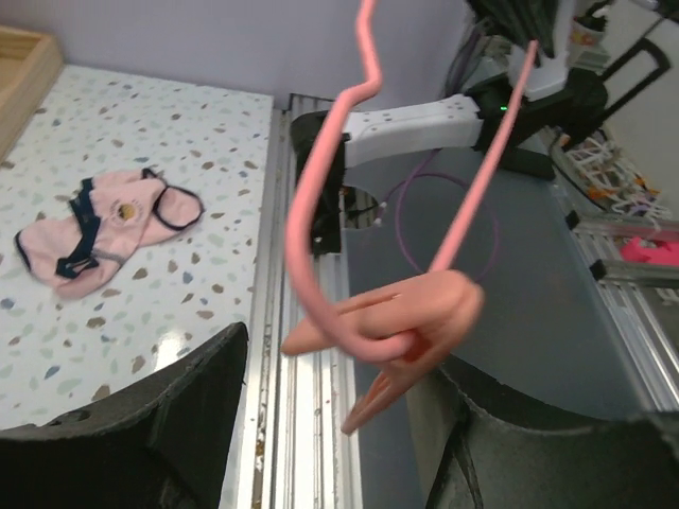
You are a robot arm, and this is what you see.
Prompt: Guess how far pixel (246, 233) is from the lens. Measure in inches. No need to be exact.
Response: 23 in

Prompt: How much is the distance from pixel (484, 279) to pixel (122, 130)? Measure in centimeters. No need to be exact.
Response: 63 cm

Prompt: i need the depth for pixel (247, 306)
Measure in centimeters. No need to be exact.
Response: 52 cm

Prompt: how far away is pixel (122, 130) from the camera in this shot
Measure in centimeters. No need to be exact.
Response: 67 cm

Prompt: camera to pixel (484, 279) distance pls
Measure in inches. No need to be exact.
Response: 25 in

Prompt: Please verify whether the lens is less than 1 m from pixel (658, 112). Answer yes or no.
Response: no

